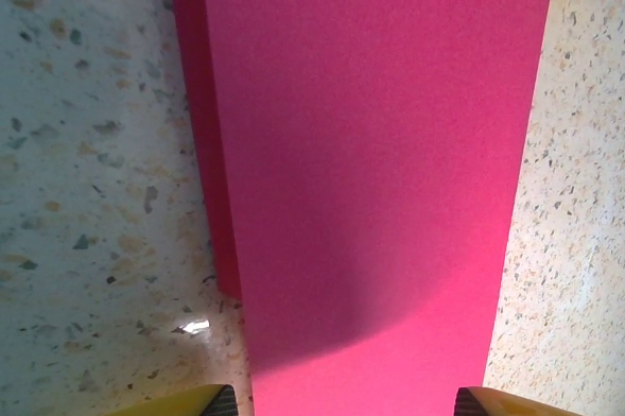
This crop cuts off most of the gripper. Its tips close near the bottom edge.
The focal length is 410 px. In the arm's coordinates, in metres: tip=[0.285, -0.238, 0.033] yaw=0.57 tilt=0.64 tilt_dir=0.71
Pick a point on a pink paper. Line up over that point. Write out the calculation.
Pink paper: at (374, 117)
Going straight down, the gripper lands at: (310, 371)
Error right in the image ≈ 0.018 m
Error up in the image ≈ 0.061 m
Image right, in the arm's axes = (cos(yaw), sin(yaw)) = (cos(0.57), sin(0.57)) = (0.842, 0.540)
Image up, in the arm's axes = (-sin(yaw), cos(yaw)) = (-0.540, 0.842)
Move = error right × image right + error up × image up = 0.018 × (0.842, 0.540) + 0.061 × (-0.540, 0.842) = (-0.018, 0.061) m
Target = tip + move = (0.285, -0.238) + (-0.018, 0.061) = (0.267, -0.177) m
Length of the move = √((-0.018)² + 0.061²) = 0.064 m
Lined up before the move (within 0.02 m)? 0.064 ≥ 0.02, so no
